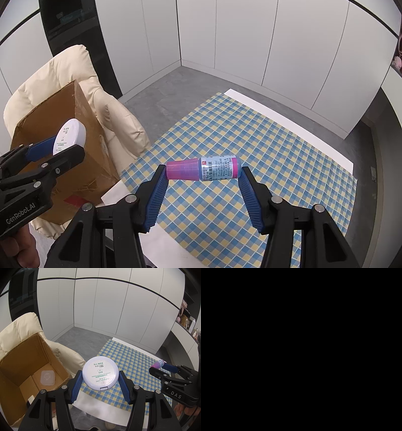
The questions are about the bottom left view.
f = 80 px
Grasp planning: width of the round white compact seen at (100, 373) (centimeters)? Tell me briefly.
The round white compact seen at (100, 373) has a width of 5.5 cm.

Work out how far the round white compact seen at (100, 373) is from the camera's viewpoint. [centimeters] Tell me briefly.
Looking through the camera, the round white compact seen at (100, 373) is about 11.2 cm away.

